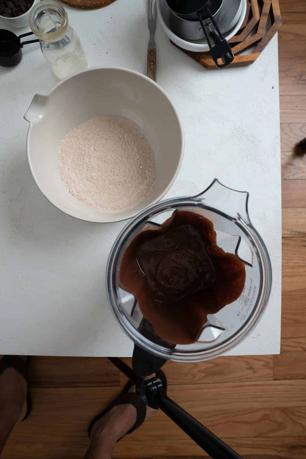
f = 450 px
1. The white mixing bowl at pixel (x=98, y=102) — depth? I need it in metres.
Its depth is about 0.663 m.
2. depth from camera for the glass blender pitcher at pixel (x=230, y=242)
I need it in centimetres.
The camera is 56.1 cm from the glass blender pitcher at pixel (x=230, y=242).
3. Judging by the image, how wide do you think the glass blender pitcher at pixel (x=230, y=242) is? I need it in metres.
That'd be about 0.196 m.
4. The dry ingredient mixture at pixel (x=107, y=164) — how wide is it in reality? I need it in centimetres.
Probably around 14.7 cm.
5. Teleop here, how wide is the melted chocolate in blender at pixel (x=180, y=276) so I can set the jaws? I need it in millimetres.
Looks like 159 mm.
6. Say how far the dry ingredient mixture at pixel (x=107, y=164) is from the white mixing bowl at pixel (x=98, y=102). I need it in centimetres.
I get 9.0 cm.
